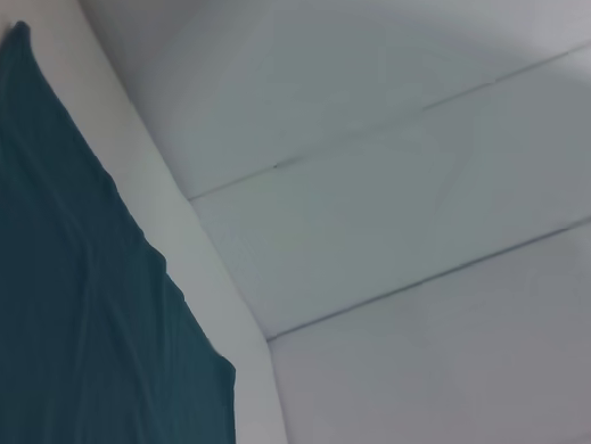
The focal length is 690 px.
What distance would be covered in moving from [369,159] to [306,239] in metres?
0.181

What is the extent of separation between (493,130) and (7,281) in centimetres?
83.8

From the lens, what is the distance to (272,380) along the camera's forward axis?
123.7 cm

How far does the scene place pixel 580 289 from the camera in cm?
117.5

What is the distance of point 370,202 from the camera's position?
1.146 meters

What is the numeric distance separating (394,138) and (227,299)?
14.37 inches

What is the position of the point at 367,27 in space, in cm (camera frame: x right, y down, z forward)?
(9.8, -26.6, 95.3)

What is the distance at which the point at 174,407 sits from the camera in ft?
2.171

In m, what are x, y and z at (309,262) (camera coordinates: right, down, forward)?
(0.024, 0.071, 1.211)

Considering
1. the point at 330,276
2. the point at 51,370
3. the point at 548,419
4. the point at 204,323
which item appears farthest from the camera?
the point at 330,276

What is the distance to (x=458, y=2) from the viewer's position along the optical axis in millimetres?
952

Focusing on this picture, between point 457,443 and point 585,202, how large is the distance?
471 millimetres

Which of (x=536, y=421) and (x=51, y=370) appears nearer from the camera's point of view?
(x=51, y=370)

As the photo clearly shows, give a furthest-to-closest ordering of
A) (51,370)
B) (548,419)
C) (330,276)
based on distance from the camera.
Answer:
(330,276) > (548,419) > (51,370)

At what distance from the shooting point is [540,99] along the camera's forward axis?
3.521 feet

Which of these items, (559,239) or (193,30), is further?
(559,239)

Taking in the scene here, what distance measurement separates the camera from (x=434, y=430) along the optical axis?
43.40 inches

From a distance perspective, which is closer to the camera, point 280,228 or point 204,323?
point 204,323

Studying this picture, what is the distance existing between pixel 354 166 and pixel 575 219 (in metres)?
0.427

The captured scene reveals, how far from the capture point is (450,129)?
3.542 ft

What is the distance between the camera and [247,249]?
3.833 ft

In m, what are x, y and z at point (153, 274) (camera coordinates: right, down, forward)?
(-0.153, 0.057, 0.742)

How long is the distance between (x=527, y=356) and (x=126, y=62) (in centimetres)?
76.2
